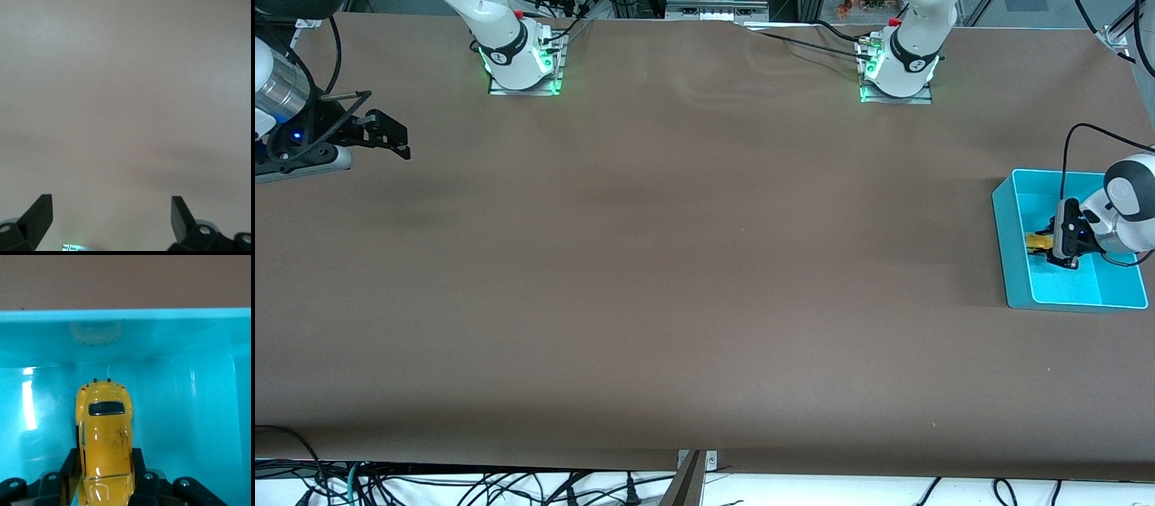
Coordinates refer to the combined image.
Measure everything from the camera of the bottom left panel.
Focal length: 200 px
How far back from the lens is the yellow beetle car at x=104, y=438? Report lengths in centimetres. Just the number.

13.9

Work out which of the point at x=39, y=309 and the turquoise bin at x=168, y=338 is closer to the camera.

turquoise bin at x=168, y=338

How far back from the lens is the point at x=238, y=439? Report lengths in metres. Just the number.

0.210

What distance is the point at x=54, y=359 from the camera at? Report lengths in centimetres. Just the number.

14.6

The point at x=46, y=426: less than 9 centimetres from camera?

Nope.

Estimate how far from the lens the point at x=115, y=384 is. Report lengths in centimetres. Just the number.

16.2

